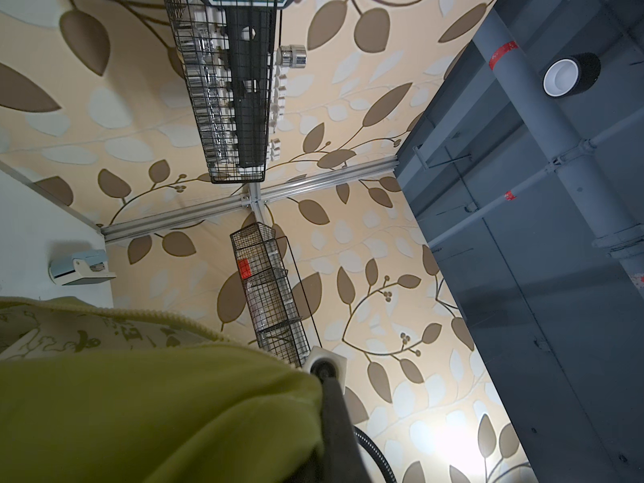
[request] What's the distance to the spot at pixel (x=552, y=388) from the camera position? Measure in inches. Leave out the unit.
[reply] 109.0
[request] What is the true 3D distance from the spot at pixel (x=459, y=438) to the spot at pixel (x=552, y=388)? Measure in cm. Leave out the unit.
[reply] 295.7
